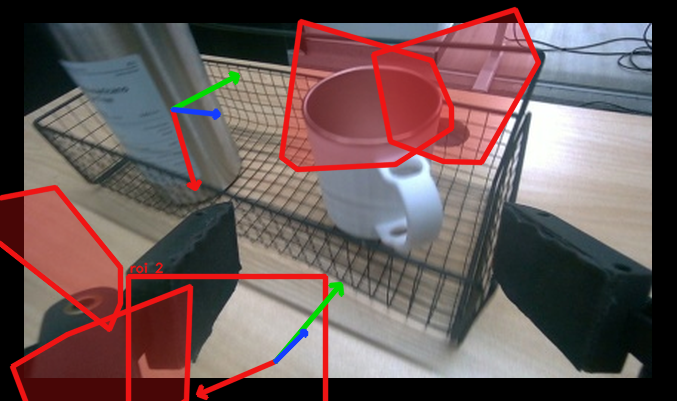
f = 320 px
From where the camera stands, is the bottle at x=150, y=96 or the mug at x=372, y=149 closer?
the mug

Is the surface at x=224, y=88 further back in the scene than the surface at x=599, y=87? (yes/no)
no

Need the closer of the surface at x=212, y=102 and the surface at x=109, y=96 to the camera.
the surface at x=109, y=96

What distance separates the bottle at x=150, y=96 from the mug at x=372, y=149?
~6.4 inches

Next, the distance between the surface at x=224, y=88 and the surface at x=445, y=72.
~57.7 inches

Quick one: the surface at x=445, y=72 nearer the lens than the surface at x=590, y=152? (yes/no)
no

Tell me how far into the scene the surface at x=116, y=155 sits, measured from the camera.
~9.1 inches

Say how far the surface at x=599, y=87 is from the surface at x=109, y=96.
~73.7 inches

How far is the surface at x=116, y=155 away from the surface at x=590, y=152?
~15.7 inches

